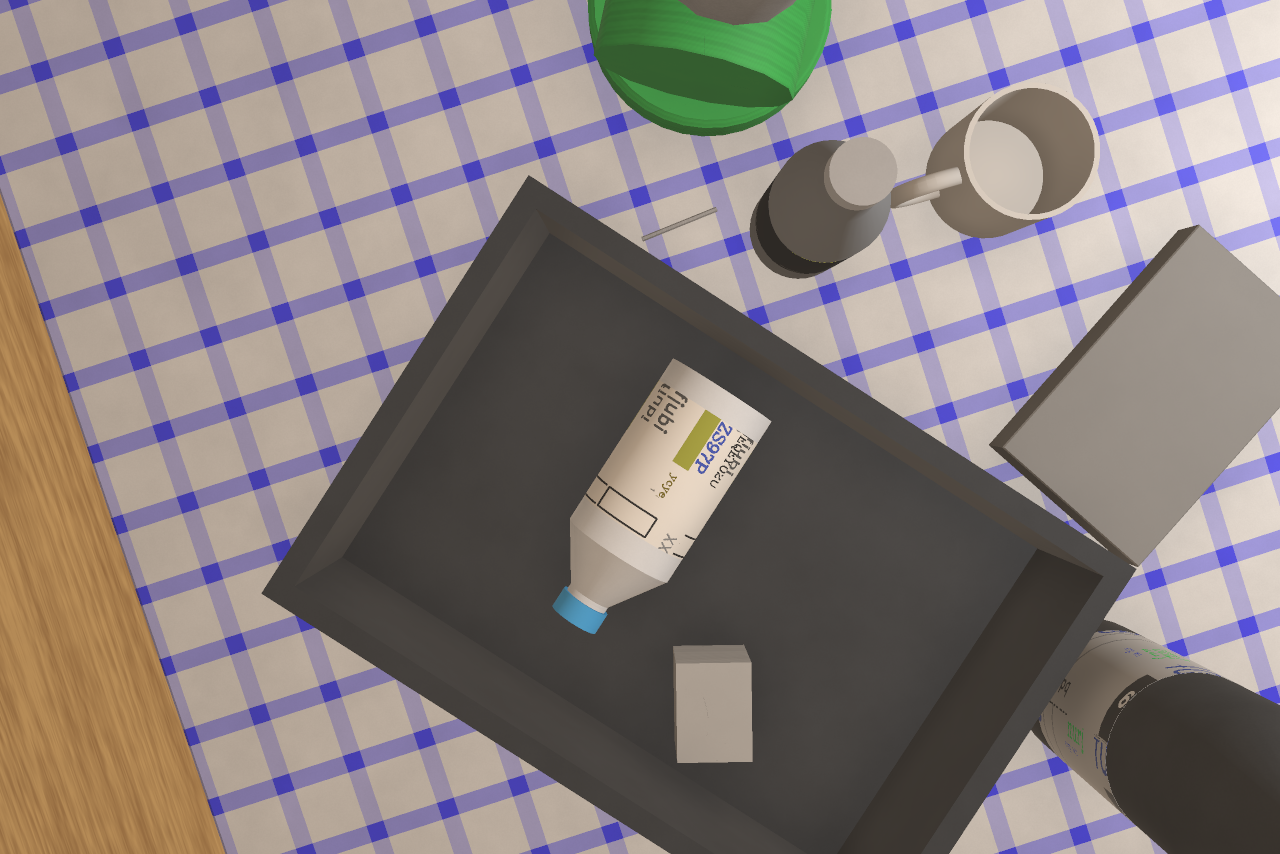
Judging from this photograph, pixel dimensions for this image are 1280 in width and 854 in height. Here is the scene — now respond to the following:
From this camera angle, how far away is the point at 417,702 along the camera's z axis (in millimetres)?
835

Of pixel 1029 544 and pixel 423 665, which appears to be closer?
pixel 423 665

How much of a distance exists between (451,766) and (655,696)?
133 mm

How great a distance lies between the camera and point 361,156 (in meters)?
0.823

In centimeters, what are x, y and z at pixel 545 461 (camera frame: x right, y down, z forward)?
(-5.8, 2.1, 82.8)

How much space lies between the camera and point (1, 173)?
0.823 metres

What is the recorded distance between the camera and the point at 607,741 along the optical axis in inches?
31.51

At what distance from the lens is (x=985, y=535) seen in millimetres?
831

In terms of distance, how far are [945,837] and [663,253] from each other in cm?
37.1

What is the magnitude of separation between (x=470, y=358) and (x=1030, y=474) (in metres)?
0.343

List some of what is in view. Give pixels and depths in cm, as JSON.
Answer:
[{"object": "box", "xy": [1154, 397], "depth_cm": 79.9}, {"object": "block", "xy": [712, 704], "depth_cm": 78.1}]

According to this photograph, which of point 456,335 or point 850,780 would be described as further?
point 850,780

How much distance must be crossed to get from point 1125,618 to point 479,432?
1.356ft

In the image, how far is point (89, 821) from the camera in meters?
1.686

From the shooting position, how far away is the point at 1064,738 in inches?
29.49

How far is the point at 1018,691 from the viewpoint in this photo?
0.727 meters

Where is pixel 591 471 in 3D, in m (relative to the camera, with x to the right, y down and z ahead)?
(-0.030, 0.027, 0.828)
